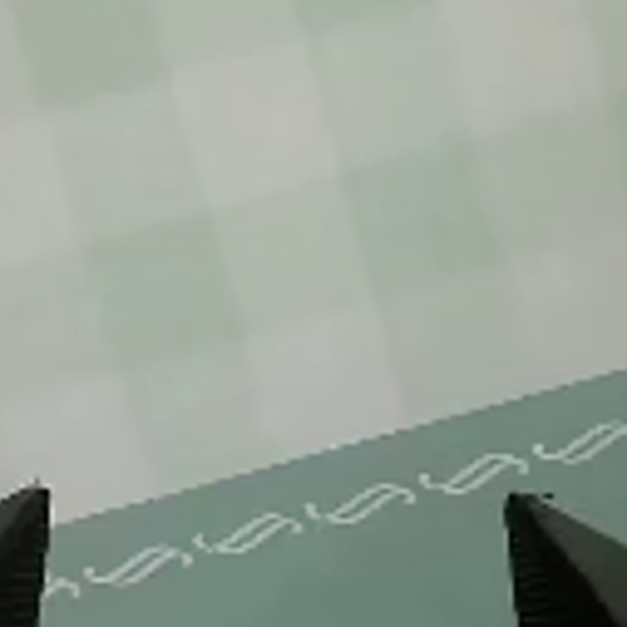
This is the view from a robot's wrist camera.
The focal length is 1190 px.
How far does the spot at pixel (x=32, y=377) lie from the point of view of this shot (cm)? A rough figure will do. Around 35 cm.
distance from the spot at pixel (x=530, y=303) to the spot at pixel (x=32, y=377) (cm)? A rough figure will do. Around 15 cm.
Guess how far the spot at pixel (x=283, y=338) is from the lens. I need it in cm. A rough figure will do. Around 35 cm.
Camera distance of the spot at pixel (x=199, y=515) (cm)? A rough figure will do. Around 35 cm.
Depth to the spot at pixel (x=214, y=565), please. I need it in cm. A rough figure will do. Around 36 cm.
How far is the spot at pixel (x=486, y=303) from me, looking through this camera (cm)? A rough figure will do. Around 35 cm.
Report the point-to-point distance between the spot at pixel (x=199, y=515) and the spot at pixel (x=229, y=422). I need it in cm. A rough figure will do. Around 3 cm.
